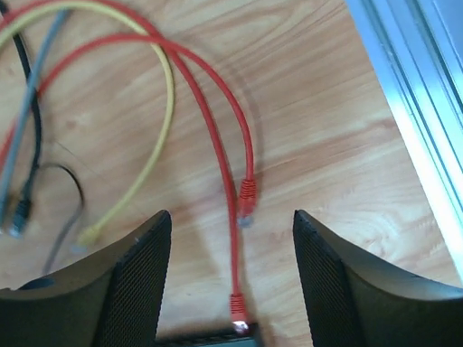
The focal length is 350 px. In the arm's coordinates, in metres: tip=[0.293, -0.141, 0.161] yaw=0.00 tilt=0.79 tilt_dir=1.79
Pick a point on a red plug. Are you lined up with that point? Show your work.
Red plug: pixel (248, 195)
Spot straight below the gripper: (273, 179)
Offset right in the picture ≈ -0.018 m
Offset up in the picture ≈ -0.011 m
Picture right, in the arm's axes = (cos(yaw), sin(yaw)) = (cos(0.00), sin(0.00)) = (1.000, 0.000)
Picture up, in the arm's axes = (-sin(yaw), cos(yaw)) = (0.000, 1.000)
Move = offset right * picture right + offset up * picture up = -0.018 * (1.000, 0.000) + (-0.011) * (0.000, 1.000) = (-0.018, -0.011) m
Target = tip + move = (0.293, -0.141) + (-0.018, -0.011) = (0.275, -0.152) m
Length of the move = sqrt((-0.018)^2 + (-0.011)^2) = 0.021 m
Lined up (within 0.02 m)? 0.021 >= 0.02, so no
